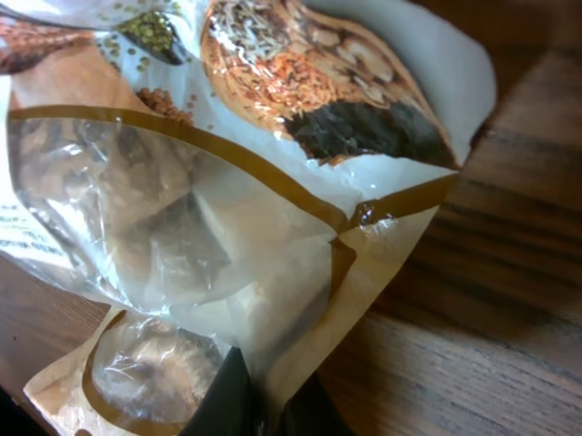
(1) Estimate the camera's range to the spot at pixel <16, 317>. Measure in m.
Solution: 0.263 meters
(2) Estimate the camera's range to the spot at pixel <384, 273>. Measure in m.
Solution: 0.088 meters
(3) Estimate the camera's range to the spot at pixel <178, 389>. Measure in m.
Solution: 0.121 meters
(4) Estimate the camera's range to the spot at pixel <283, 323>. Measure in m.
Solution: 0.088 meters
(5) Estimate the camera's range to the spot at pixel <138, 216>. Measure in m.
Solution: 0.099 meters
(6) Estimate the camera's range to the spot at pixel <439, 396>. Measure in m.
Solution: 0.097 meters
